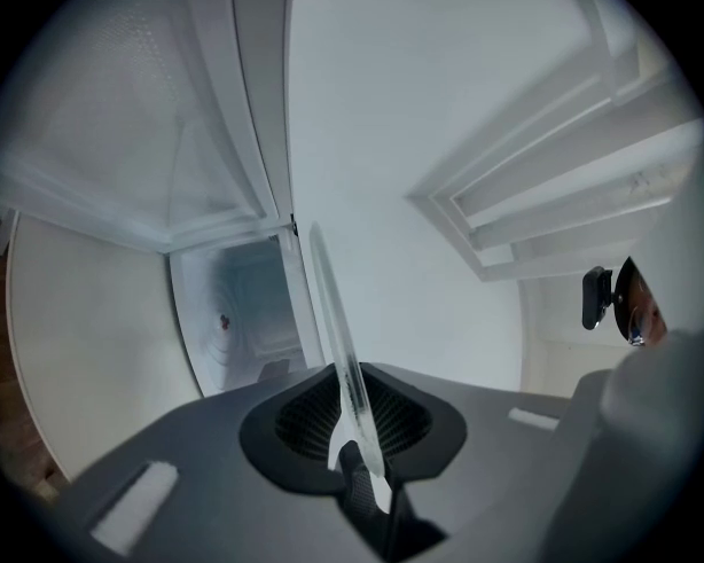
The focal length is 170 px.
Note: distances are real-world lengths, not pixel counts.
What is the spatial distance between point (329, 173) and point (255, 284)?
17.00 inches

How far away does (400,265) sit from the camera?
763mm

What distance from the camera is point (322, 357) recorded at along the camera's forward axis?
10.88 inches

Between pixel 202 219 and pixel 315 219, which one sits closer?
pixel 202 219

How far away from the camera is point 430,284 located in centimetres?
80.5

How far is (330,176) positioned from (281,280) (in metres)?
0.385

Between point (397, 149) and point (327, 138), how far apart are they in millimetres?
230

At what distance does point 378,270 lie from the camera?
73.0 centimetres

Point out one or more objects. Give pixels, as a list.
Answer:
- plate (333, 326)

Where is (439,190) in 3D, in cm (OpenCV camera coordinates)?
(46.5, -48.3, 80.5)

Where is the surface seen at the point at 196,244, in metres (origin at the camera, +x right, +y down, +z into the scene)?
(-0.251, -0.060, 0.223)

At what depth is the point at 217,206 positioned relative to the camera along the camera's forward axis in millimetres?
171

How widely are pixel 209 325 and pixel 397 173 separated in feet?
2.475

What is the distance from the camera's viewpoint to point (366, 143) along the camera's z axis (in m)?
0.420

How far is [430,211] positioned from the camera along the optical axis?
33.40 inches

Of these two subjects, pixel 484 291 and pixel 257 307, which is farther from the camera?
pixel 484 291

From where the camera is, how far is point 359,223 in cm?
72.1

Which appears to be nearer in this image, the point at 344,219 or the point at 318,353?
the point at 318,353
